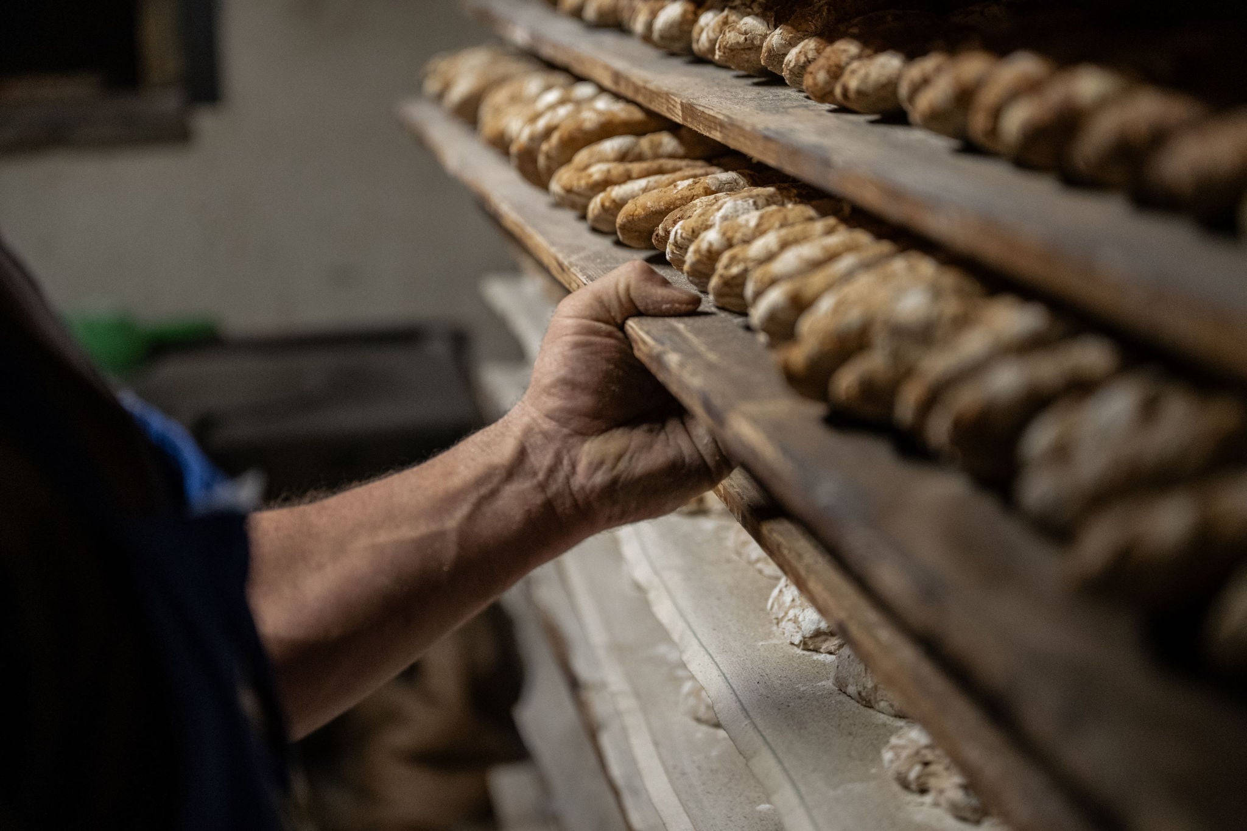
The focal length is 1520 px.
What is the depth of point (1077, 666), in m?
0.678
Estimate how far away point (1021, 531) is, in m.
0.736
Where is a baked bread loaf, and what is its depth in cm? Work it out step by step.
Pixel: (1013, 400)
Endpoints: (936, 450), (1110, 340)
Apparent size = sqrt((1110 - 936)^2 + (450 - 340)^2) = 206 px
Physical size ≈ 10.0 cm
Depth = focal length * physical size / apparent size = 1520 * 10.0 / 206 = 73.8 cm
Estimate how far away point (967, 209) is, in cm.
73.6
